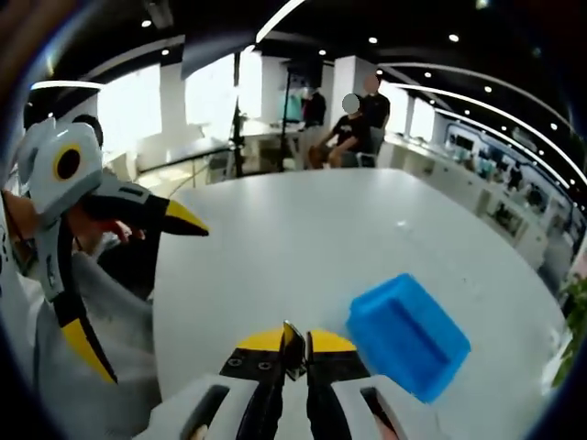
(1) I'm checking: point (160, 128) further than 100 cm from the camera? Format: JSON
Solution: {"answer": true}
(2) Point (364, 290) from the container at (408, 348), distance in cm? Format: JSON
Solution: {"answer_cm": 12.8}
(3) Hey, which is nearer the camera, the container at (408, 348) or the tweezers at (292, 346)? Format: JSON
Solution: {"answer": "tweezers"}
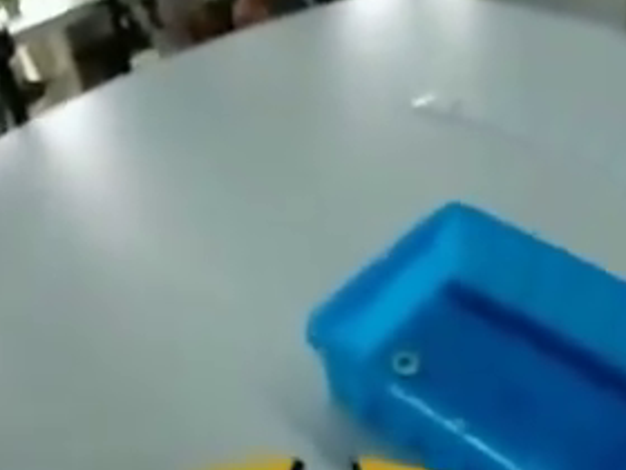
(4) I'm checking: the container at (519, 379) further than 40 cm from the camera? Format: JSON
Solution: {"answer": false}
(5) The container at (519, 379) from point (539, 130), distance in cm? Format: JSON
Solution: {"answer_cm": 29.8}
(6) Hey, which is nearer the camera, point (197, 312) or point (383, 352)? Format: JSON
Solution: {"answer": "point (383, 352)"}
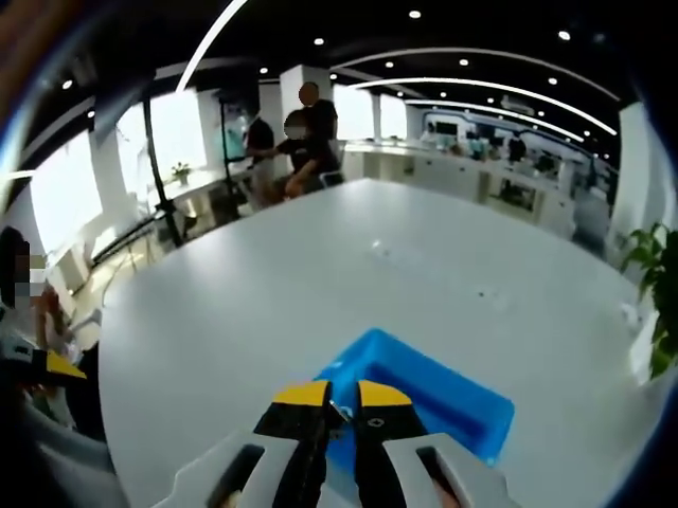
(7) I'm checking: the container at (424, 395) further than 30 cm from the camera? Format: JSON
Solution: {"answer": false}
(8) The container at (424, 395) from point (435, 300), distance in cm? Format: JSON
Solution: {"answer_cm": 16.3}
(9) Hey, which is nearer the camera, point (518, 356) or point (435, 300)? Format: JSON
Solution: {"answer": "point (518, 356)"}
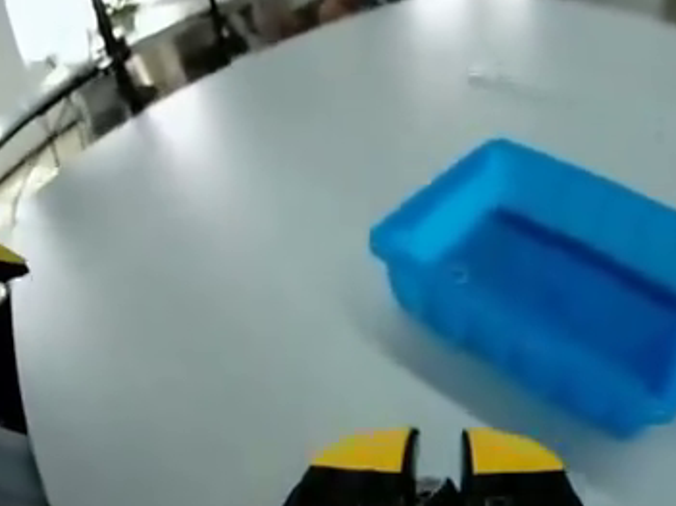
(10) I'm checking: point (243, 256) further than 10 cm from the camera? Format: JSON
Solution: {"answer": true}
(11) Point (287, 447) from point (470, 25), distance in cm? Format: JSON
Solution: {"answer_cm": 69.8}
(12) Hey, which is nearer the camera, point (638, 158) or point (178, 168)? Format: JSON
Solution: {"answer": "point (638, 158)"}
